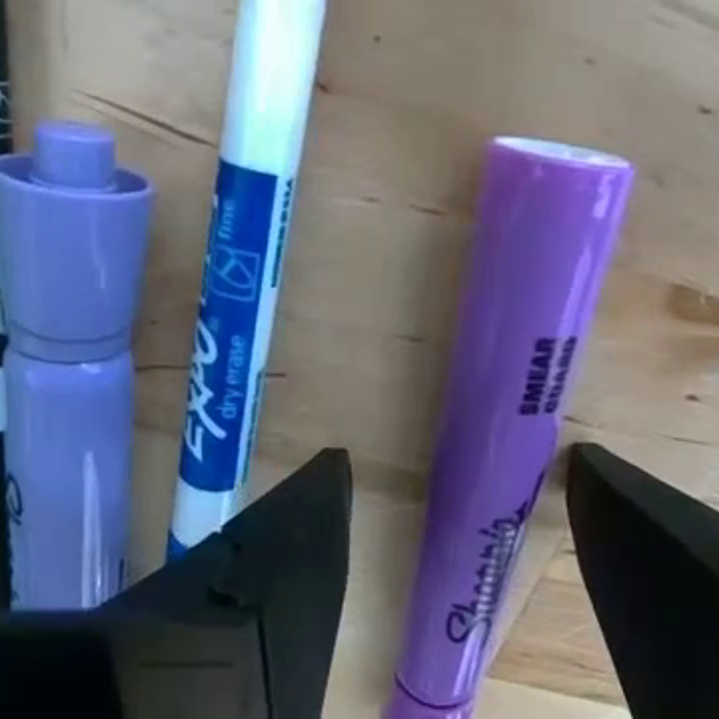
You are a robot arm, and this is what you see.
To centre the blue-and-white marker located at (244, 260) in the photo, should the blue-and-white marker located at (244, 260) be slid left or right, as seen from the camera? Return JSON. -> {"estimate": "right"}
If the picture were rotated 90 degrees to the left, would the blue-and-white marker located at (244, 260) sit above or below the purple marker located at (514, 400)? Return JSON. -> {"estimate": "below"}
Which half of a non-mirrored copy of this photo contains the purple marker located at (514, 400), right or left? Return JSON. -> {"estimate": "right"}
